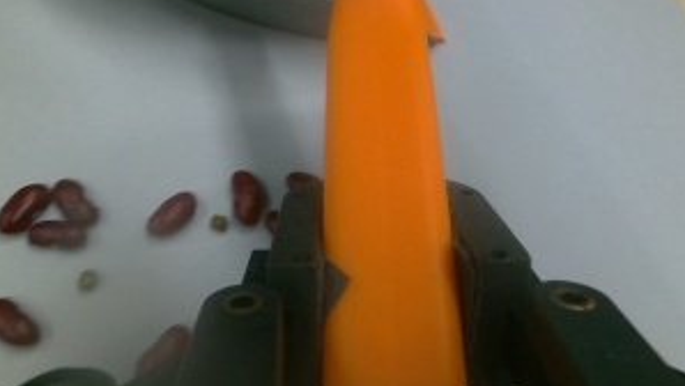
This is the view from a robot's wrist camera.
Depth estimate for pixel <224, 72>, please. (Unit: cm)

17.4 cm

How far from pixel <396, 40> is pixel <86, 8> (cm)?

14.2 cm

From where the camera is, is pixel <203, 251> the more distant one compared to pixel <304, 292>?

yes

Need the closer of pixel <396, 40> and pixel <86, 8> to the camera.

pixel <396, 40>

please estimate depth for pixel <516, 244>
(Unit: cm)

8.0 cm

